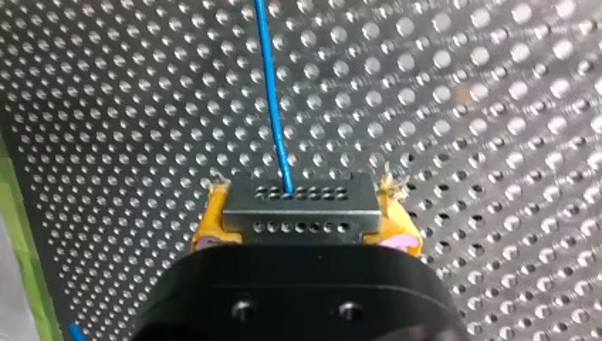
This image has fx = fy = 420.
Tell me how far into the scene pixel column 308, row 236 sits, measured from the camera. (in m) No need to be exact. Leave out the unit. Answer: 0.12
dist pixel column 320, row 30 to pixel column 506, row 237 in m? No need to be exact. Leave out the unit. Answer: 0.17
how far away is pixel column 452, row 90 from the camera in this shot
(in m) No need to be exact. Leave out the unit. Answer: 0.25
How far is pixel column 452, row 90 away from pixel column 222, row 127 in m? No need to be exact. Leave out the unit. Answer: 0.16
camera to pixel column 222, row 127 distance pls
(in m) No need to be exact. Leave out the unit. Answer: 0.32
What's the distance to pixel column 320, row 30 from the camera position in m? No need to be exact. Leave out the unit. Answer: 0.27
Length of the straight line joining pixel column 491, row 43 and pixel column 308, row 236 in m? No need to be exact. Leave out the unit. Answer: 0.18
Tell which is farther away: pixel column 354, row 130 or pixel column 491, row 43. Answer: pixel column 354, row 130
